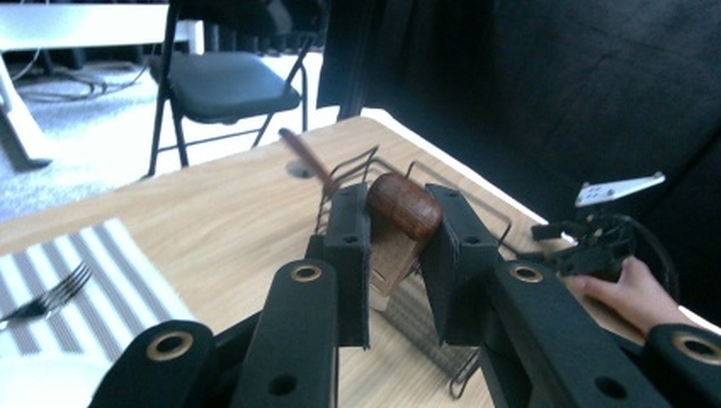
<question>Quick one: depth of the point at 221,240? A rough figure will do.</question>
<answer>43cm</answer>
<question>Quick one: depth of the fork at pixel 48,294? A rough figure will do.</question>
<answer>33cm</answer>
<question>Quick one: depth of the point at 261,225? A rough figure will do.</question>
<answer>46cm</answer>
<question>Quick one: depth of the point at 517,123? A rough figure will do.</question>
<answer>134cm</answer>
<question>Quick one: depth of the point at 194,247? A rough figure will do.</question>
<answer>41cm</answer>
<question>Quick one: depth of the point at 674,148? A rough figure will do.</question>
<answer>105cm</answer>
